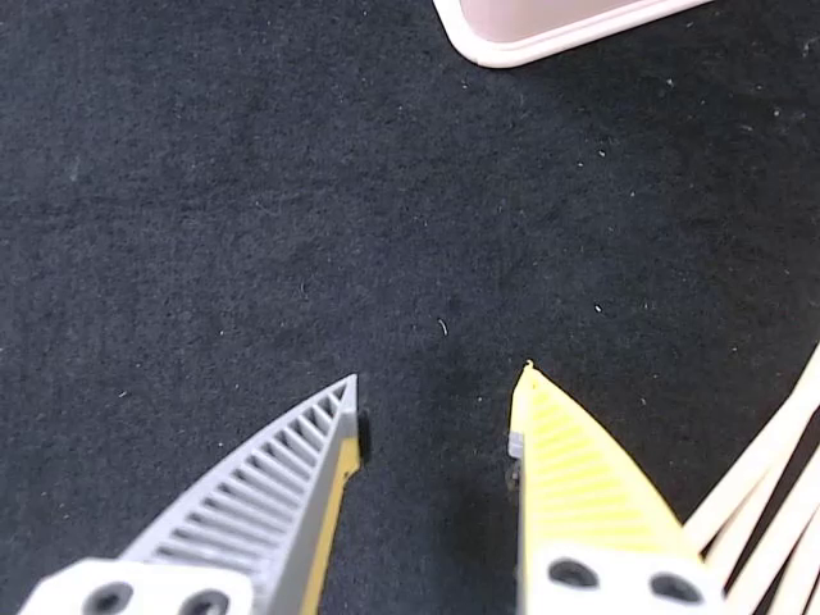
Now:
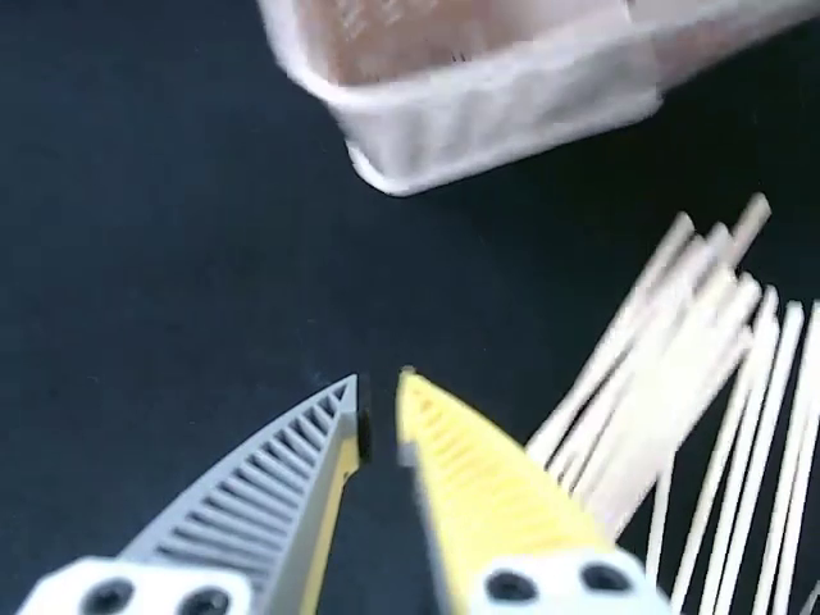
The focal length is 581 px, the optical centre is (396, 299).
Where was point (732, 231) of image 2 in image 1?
out of view
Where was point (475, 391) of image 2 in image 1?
[608, 401]
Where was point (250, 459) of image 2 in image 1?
on the gripper
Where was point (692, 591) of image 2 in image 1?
out of view
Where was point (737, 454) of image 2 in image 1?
out of view
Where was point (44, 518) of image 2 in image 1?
out of view
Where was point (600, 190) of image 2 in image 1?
[813, 116]
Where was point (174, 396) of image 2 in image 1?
[100, 344]
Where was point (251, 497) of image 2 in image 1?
on the gripper
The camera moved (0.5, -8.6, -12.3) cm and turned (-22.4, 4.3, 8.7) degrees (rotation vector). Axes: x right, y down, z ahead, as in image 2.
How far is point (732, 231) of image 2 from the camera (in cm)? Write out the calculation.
Same point in image 1: out of view, so can't triangulate
Depth ~ 26.8 cm
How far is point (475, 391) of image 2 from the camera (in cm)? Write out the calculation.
Same point in image 1: (608, 401)
Lens distortion: small
Corrected for the turn = (608, 401) rotated by (22.4, -4.3, -8.7) degrees = (558, 142)
Parallax in y = 142 - 391 = -249 px
Pixels from centre = 142 - 299 = -157 px
Depth = (focal length * move down - pixels from centre * move ahead) / parallax = (581 * (-8.6) - (-157) * (-12.3)) / (-249) = (-4996.6 - 1931.1) / (-249) = -6927.7 / (-249) = 27.8 cm
